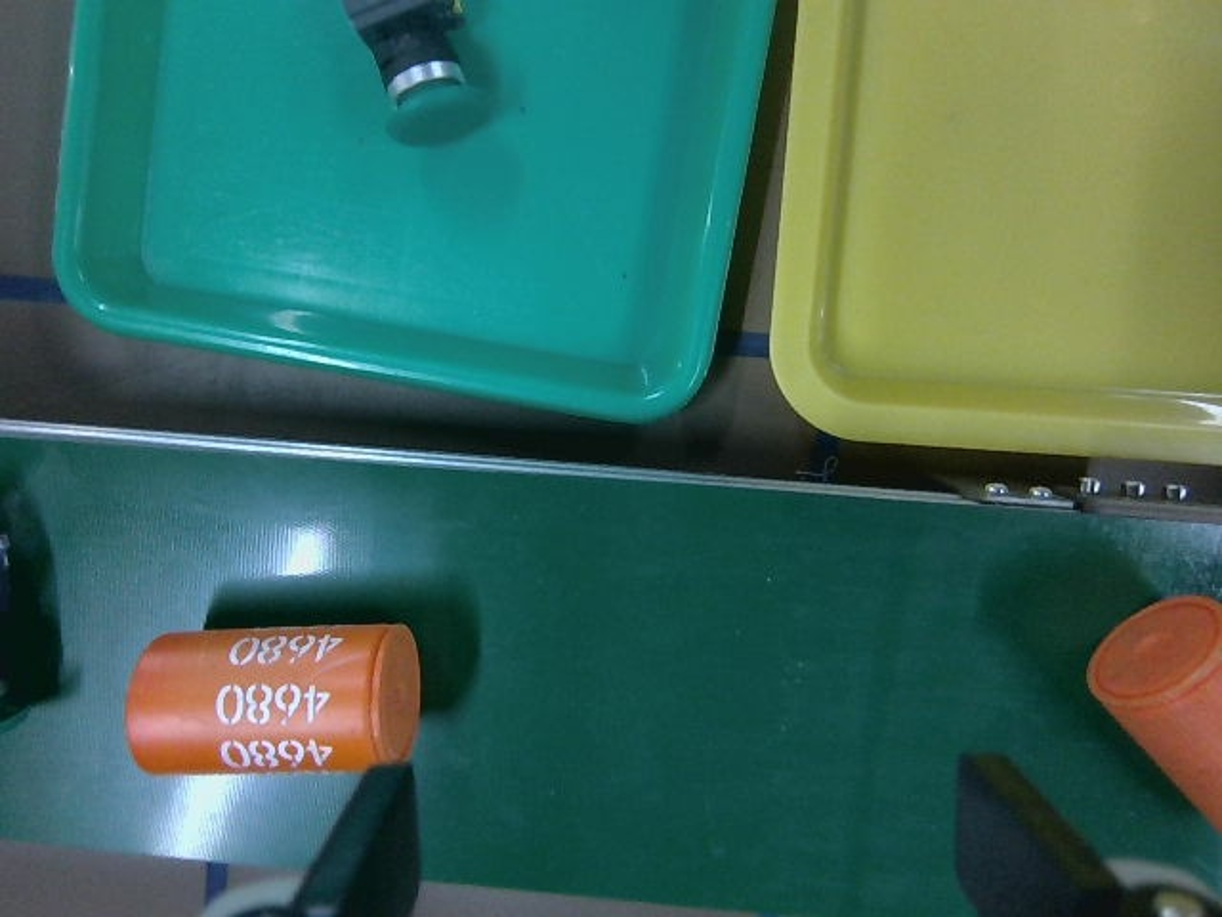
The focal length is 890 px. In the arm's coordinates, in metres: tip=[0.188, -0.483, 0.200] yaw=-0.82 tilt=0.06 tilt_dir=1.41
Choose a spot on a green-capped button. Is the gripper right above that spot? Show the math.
Green-capped button: at (413, 50)
Where the gripper would land: (668, 607)
Error right in the image ~ -0.086 m
Error up in the image ~ 0.194 m
Image right, in the arm's axes = (cos(yaw), sin(yaw)) = (cos(-0.82), sin(-0.82)) = (0.682, -0.731)
Image up, in the arm's axes = (-sin(yaw), cos(yaw)) = (0.731, 0.682)
Move = error right * image right + error up * image up = -0.086 * (0.682, -0.731) + 0.194 * (0.731, 0.682) = (0.083, 0.195) m
New position = tip + move = (0.188, -0.483) + (0.083, 0.195) = (0.271, -0.288) m
Distance to move = sqrt(0.083**2 + 0.195**2) = 0.212 m
Lined up (within 0.02 m)? 0.212 >= 0.02, so no
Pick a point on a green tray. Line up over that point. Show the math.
Green tray: at (289, 249)
Where the gripper would land: (668, 607)
Error right in the image ~ -0.147 m
Error up in the image ~ 0.133 m
Image right, in the arm's axes = (cos(yaw), sin(yaw)) = (cos(-0.82), sin(-0.82)) = (0.682, -0.731)
Image up, in the arm's axes = (-sin(yaw), cos(yaw)) = (0.731, 0.682)
Move = error right * image right + error up * image up = -0.147 * (0.682, -0.731) + 0.133 * (0.731, 0.682) = (-0.003, 0.198) m
New position = tip + move = (0.188, -0.483) + (-0.003, 0.198) = (0.185, -0.285) m
Distance to move = sqrt((-0.003)**2 + 0.198**2) = 0.198 m
Lined up to begin with (within 0.02 m)? 0.198 >= 0.02, so no
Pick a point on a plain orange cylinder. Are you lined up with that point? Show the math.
Plain orange cylinder: at (1167, 696)
Where the gripper would land: (668, 607)
Error right in the image ~ 0.138 m
Error up in the image ~ -0.016 m
Image right, in the arm's axes = (cos(yaw), sin(yaw)) = (cos(-0.82), sin(-0.82)) = (0.682, -0.731)
Image up, in the arm's axes = (-sin(yaw), cos(yaw)) = (0.731, 0.682)
Move = error right * image right + error up * image up = 0.138 * (0.682, -0.731) + (-0.016) * (0.731, 0.682) = (0.082, -0.112) m
New position = tip + move = (0.188, -0.483) + (0.082, -0.112) = (0.270, -0.595) m
Distance to move = sqrt(0.082**2 + (-0.112)**2) = 0.139 m
Lined up (within 0.02 m)? 0.139 >= 0.02, so no
